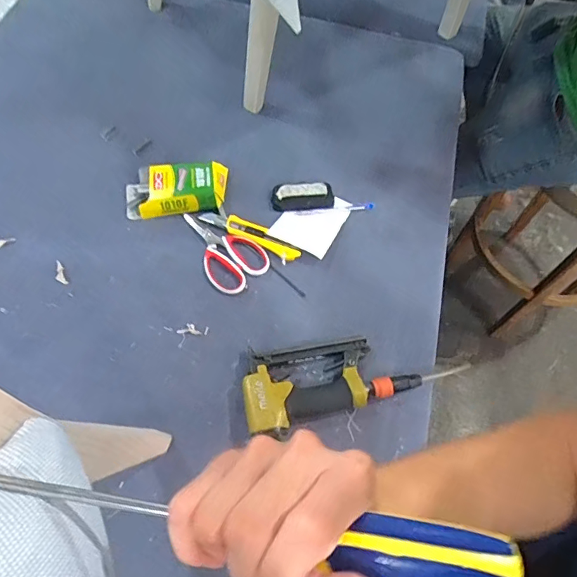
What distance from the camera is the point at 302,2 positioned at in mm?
1164

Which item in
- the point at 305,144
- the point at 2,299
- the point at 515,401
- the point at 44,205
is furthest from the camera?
the point at 515,401

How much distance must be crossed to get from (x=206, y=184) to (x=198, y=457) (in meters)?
0.447

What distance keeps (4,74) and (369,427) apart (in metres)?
0.991

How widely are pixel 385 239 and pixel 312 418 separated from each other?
0.350 m

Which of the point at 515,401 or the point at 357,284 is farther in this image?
the point at 515,401

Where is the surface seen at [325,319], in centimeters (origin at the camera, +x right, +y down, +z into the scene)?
(5.9, 5.0, 75.9)

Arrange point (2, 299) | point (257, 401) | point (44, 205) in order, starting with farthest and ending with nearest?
point (44, 205) > point (2, 299) > point (257, 401)

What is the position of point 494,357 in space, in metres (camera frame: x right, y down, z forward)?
(0.690, 0.231, 1.596)

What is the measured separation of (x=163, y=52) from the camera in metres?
1.022

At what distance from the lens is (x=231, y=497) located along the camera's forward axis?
21.1 centimetres

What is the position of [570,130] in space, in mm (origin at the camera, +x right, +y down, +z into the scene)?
(555, -311, 937)

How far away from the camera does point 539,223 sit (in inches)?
72.80

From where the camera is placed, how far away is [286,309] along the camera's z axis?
0.766 meters

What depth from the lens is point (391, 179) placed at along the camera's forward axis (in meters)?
0.911

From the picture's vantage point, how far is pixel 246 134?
93.3 centimetres

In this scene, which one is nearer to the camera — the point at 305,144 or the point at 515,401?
the point at 305,144

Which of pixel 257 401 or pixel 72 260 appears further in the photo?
pixel 72 260

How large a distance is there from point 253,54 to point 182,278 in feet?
1.503

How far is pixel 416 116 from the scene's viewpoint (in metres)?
1.032

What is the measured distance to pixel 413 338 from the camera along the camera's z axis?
2.514 feet

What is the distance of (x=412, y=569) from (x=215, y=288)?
1.990 feet

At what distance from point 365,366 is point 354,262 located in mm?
183
